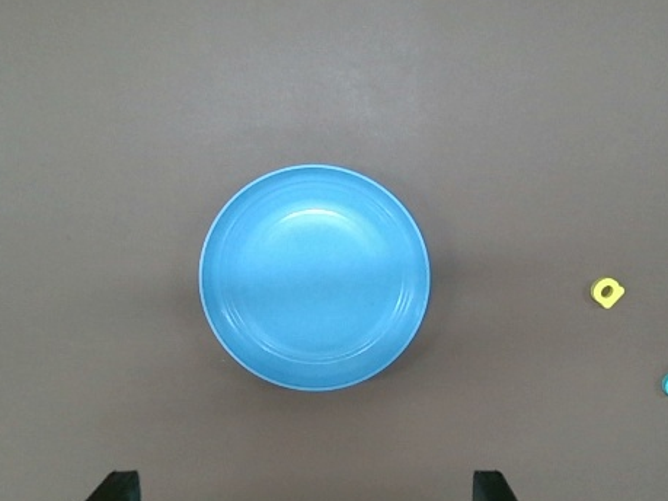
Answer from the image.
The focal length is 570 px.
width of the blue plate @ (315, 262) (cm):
19.6
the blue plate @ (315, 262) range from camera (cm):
49.9
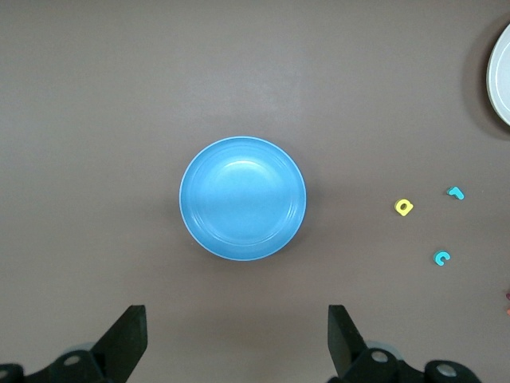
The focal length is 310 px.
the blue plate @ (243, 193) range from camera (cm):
49.8
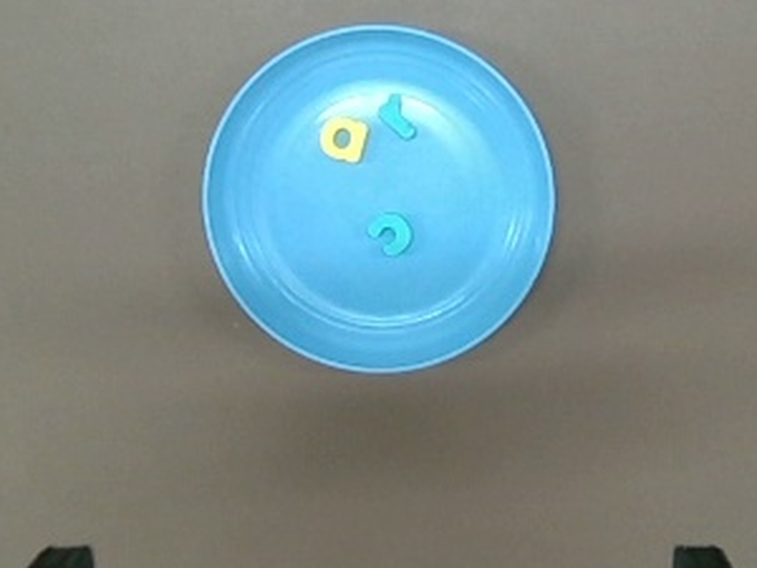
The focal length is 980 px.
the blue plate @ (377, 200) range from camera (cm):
56.9
